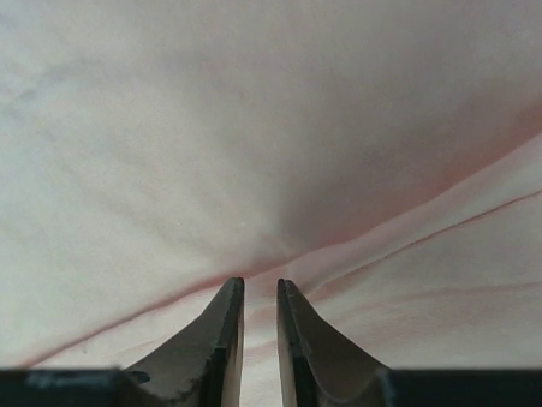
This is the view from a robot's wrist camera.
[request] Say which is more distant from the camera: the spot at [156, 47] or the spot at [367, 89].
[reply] spot at [156, 47]
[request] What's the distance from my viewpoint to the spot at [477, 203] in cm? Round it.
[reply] 13
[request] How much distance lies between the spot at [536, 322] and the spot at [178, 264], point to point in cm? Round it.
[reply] 12
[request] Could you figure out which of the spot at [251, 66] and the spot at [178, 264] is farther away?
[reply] spot at [178, 264]
